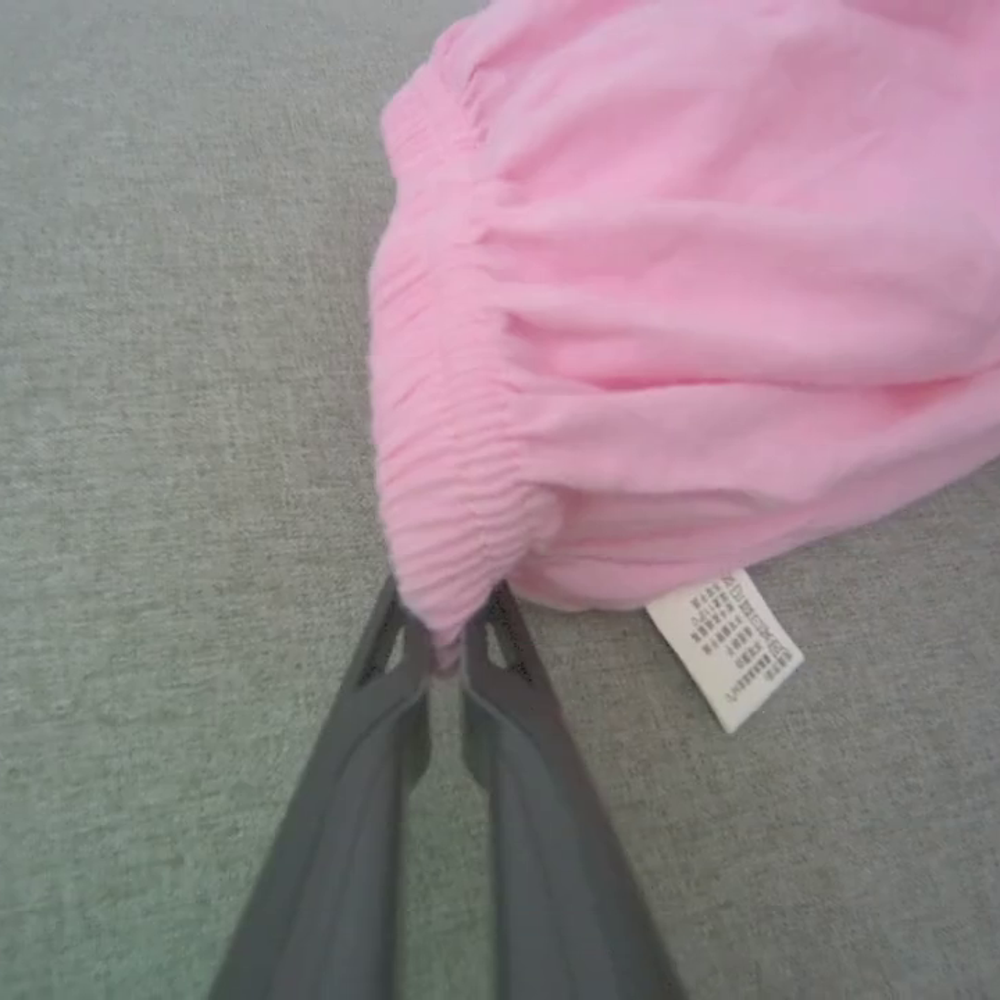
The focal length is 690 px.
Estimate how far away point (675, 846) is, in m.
0.114
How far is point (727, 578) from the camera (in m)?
0.131
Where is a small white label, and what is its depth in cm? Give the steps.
Location: (717, 622)
Edges: (694, 586), (767, 698)
Size in the image = √((767 − 694)² + (698 − 586)²) = 134 px
Actual size ≈ 2.4 cm
Distance from the camera = focal length × actual size / size in the image = 690 × 2.4 / 134 = 12.4 cm
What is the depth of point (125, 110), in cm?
19.6
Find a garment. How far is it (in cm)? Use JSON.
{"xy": [772, 259], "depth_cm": 10.9}
